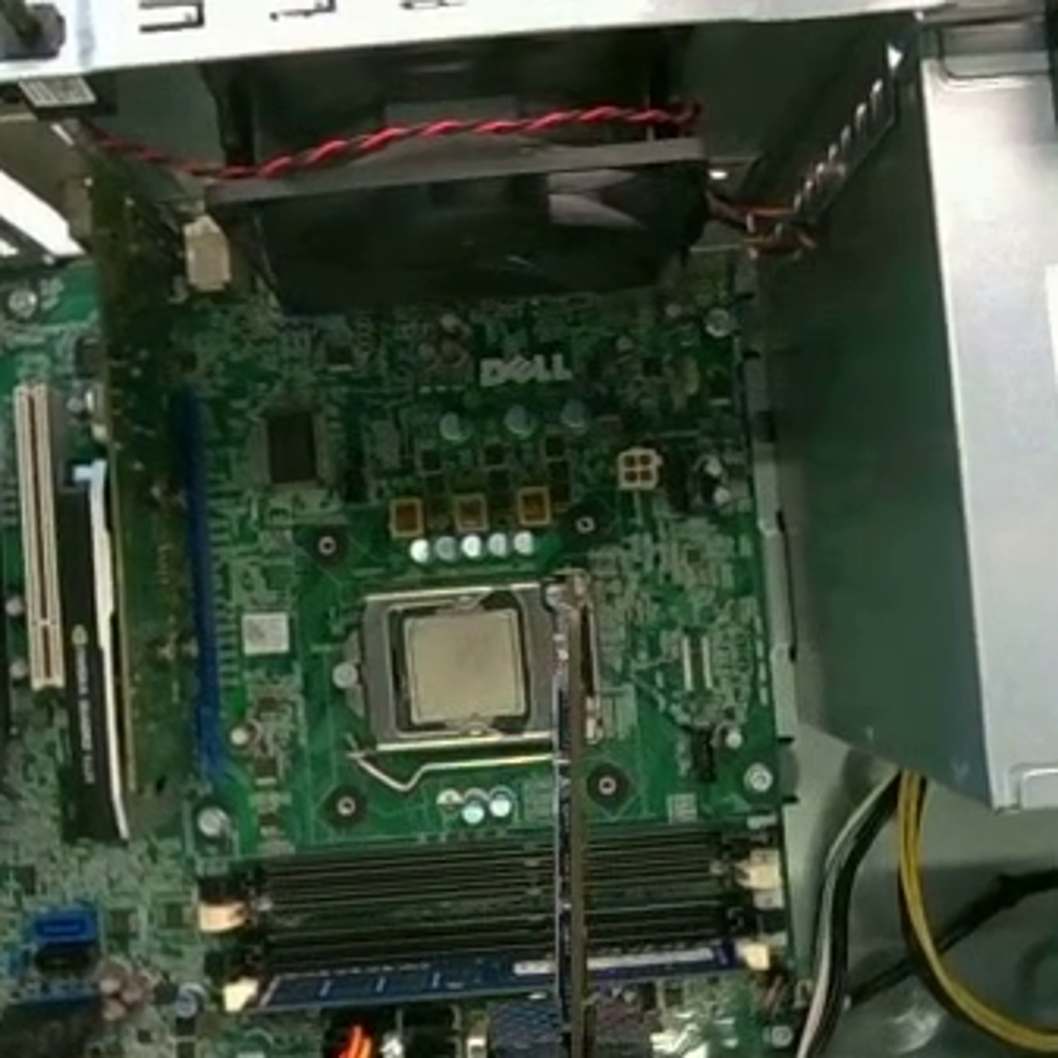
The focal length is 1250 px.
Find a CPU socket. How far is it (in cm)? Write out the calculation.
Location: (456, 657)
Edges: (453, 588), (463, 744)
Size in the image = sqrt((463 - 453)^2 + (744 - 588)^2) = 156 px
True size: about 4.4 cm
Depth = focal length * true size / size in the image = 1250 * 4.4 / 156 = 35.3 cm
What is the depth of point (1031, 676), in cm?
21.6
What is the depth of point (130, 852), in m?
0.356
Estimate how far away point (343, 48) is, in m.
0.208
